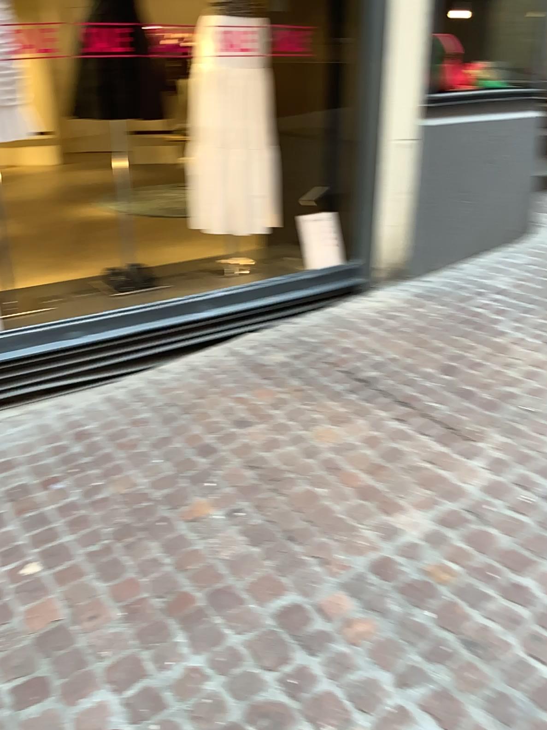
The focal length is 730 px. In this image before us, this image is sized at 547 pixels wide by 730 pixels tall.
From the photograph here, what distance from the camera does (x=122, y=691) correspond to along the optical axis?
1.78 m

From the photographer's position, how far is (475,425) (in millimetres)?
2770

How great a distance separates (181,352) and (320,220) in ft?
3.66

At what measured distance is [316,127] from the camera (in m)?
4.17

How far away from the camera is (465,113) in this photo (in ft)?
13.9

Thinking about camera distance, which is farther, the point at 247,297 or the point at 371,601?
the point at 247,297

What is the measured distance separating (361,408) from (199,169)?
158cm

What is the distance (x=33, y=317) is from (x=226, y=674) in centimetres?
207

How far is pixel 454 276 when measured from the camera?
13.8 feet

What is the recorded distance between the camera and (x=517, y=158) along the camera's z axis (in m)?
4.58

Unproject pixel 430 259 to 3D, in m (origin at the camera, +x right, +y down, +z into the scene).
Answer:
(0.91, -0.62, 4.32)

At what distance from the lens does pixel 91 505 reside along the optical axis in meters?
2.48

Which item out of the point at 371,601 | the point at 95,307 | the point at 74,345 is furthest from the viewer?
the point at 95,307

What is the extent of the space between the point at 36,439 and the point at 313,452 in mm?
1111

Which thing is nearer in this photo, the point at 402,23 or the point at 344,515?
the point at 344,515

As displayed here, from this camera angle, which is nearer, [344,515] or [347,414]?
[344,515]

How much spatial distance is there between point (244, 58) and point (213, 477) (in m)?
2.27

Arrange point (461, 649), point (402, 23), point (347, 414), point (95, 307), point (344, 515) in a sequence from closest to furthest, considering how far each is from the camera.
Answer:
point (461, 649) < point (344, 515) < point (347, 414) < point (95, 307) < point (402, 23)

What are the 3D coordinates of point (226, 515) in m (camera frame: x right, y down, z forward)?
(-0.15, 0.49, 2.40)

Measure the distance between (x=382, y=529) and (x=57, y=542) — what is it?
3.35ft

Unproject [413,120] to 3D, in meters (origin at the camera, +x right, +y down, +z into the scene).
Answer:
(0.76, -1.33, 4.03)

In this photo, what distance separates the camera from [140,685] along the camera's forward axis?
5.88 ft

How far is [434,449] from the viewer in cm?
265
